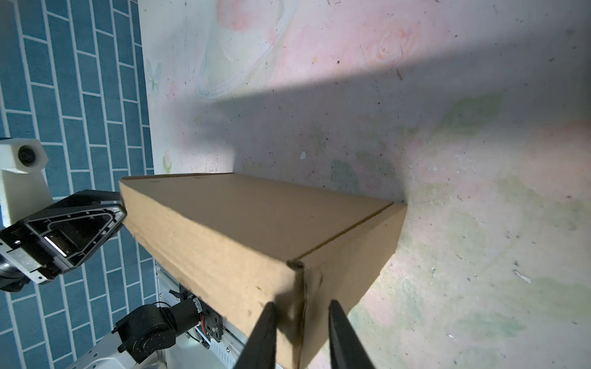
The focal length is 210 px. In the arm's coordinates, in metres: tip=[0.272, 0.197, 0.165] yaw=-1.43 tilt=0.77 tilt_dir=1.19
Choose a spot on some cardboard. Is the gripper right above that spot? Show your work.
Cardboard: pixel (255, 241)
Going straight down, the gripper lands at: (298, 312)
Gap right in the image: about -0.024 m
Gap up in the image: about 0.027 m
Image right, in the arm's axes = (cos(yaw), sin(yaw)) = (cos(-1.43), sin(-1.43)) = (0.140, -0.990)
Image up, in the arm's axes = (-sin(yaw), cos(yaw)) = (0.990, 0.140)
Move = gap right * image right + gap up * image up = -0.024 * (0.140, -0.990) + 0.027 * (0.990, 0.140) = (0.023, 0.028) m
Target = tip + move = (0.272, 0.197) + (0.023, 0.028) = (0.295, 0.225) m
Distance to move = sqrt(0.023^2 + 0.028^2) = 0.036 m
Lined up (within 0.02 m)? 0.036 >= 0.02, so no
